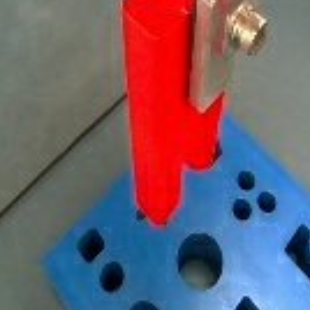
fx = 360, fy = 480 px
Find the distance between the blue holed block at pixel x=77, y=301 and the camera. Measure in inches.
about 13.1 in
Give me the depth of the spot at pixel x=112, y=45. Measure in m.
about 0.475 m
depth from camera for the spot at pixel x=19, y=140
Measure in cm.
about 42.8 cm
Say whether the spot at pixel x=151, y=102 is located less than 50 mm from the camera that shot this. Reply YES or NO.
NO
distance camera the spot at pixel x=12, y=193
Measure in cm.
about 43.0 cm
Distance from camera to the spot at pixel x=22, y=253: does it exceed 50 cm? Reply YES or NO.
NO
